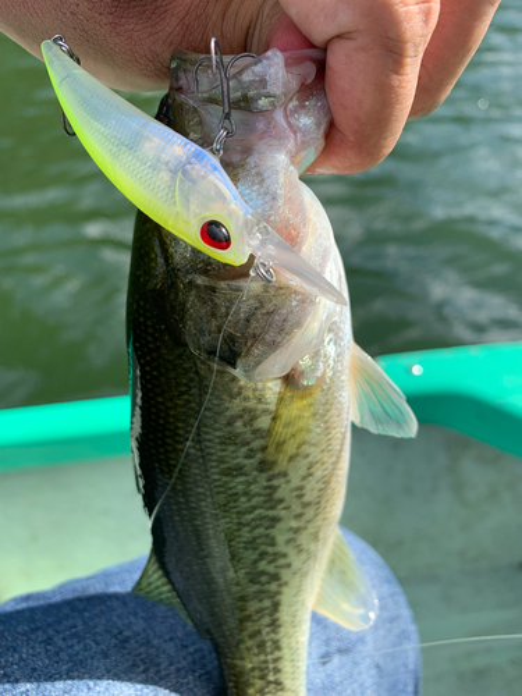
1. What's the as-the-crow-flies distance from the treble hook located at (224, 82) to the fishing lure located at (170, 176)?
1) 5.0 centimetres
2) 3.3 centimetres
2) 3.3 centimetres
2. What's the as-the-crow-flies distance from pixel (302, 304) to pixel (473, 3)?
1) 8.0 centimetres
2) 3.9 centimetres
1) 8.0 centimetres
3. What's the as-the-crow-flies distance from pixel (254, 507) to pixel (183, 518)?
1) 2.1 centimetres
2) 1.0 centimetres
1) 2.1 centimetres
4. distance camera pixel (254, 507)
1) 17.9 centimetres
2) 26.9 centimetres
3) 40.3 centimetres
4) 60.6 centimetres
2) 26.9 centimetres
